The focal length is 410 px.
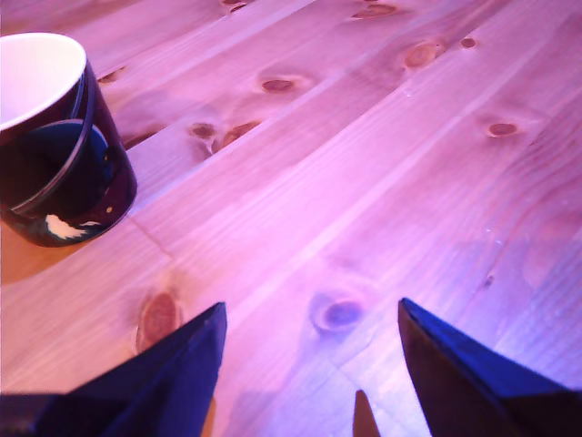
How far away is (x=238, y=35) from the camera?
1.159 ft

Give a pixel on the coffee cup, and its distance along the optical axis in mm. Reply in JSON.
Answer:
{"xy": [49, 137], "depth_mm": 172}

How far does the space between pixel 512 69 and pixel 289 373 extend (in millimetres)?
256

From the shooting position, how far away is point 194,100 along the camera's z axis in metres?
0.30

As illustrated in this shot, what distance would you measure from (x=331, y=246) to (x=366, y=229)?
0.02 metres

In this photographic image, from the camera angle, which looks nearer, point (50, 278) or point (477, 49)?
point (50, 278)

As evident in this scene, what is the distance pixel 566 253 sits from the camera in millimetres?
194

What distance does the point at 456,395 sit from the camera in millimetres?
91

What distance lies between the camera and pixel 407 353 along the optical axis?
4.73 inches

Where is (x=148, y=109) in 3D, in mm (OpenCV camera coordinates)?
(-101, -78, 296)

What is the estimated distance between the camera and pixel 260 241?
213 millimetres

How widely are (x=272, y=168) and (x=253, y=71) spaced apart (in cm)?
10.9

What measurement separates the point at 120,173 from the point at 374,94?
0.566 ft

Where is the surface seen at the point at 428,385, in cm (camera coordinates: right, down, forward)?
(3.6, 4.3, 10.6)

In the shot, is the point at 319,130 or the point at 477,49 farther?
the point at 477,49

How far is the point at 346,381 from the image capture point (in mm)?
166

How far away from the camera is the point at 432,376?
0.10 m

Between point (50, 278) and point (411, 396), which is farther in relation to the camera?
point (50, 278)
